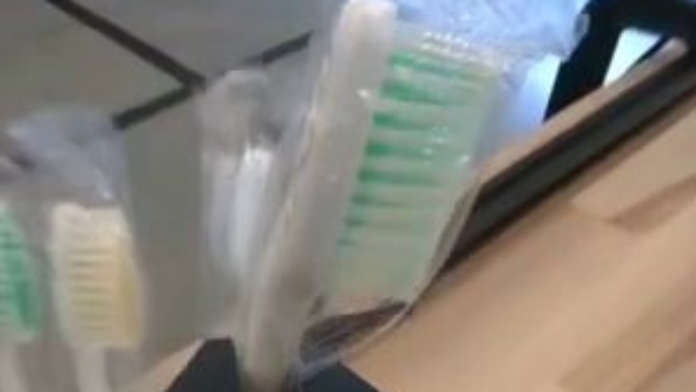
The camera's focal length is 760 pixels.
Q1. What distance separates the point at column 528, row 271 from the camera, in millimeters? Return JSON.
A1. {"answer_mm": 398}

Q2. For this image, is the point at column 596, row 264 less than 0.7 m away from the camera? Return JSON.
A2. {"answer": true}

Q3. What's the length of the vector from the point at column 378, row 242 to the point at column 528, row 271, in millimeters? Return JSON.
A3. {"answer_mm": 317}

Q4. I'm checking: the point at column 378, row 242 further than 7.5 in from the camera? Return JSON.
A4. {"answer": false}

